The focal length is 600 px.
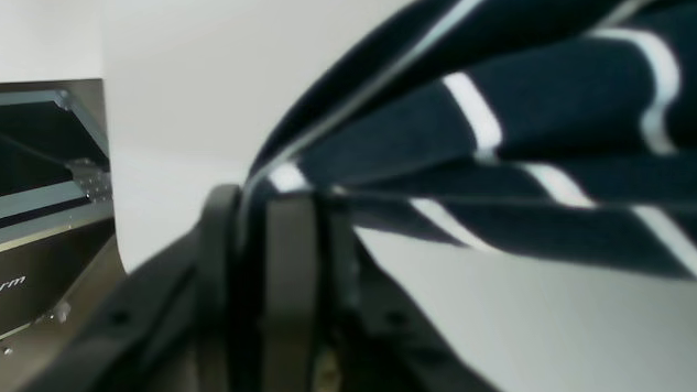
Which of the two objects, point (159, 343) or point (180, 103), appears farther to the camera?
point (180, 103)

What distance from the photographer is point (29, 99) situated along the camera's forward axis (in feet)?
3.970

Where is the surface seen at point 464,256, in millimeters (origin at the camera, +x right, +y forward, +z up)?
(46, 252, -25)

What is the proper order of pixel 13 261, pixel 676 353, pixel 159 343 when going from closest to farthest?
pixel 159 343 → pixel 676 353 → pixel 13 261

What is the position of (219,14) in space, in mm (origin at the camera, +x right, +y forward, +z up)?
(-60, 278, 82)

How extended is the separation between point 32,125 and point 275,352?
1255 millimetres

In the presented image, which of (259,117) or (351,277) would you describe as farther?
(259,117)

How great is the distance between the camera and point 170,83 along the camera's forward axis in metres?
0.295

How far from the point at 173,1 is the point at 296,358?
23.9cm

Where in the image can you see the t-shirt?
(655,124)

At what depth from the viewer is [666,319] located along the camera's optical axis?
0.728ft

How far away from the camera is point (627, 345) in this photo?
0.229 m

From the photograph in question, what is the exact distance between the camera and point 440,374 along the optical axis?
0.076 metres

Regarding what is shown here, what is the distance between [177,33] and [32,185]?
2.978 ft

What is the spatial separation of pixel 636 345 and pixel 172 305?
0.196 metres

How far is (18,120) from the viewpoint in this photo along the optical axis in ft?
3.773

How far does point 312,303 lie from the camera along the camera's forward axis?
0.296 feet

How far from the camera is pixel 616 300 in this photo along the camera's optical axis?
0.229 metres
